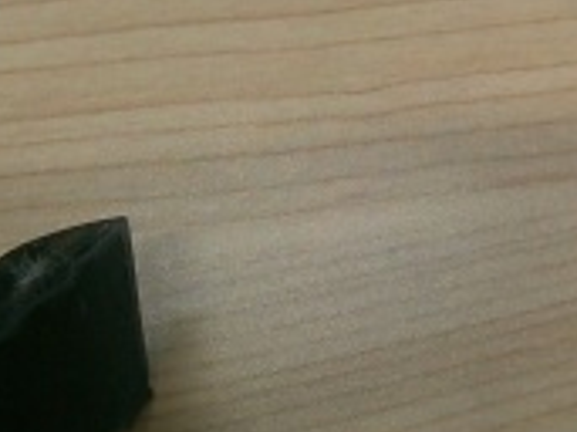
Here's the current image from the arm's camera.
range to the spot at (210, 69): 12.1 cm
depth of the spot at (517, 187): 10.4 cm
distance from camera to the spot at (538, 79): 11.1 cm
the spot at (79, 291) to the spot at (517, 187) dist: 6.1 cm
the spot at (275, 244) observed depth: 10.6 cm
